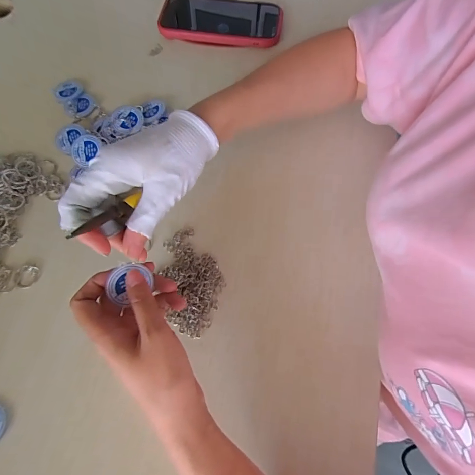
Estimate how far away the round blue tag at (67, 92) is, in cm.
40.6
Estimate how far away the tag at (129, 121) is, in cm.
37.8
